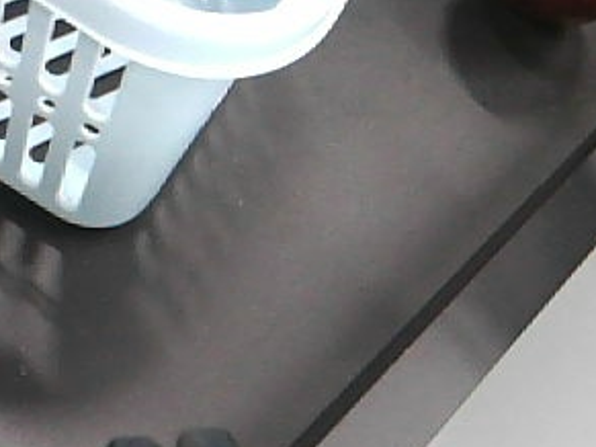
Now determine: the spot at pixel (89, 277) or the spot at pixel (306, 185), which is farther from the camera? Answer: The spot at pixel (306, 185)
How far off is the spot at pixel (181, 85) from whoever took this picture? Answer: About 289mm
How far into the scene is the spot at pixel (275, 245), counting from the camera? Answer: About 409mm
Find how much deeper the spot at pixel (500, 152) is than the spot at pixel (101, 343) in this image. Answer: About 124mm
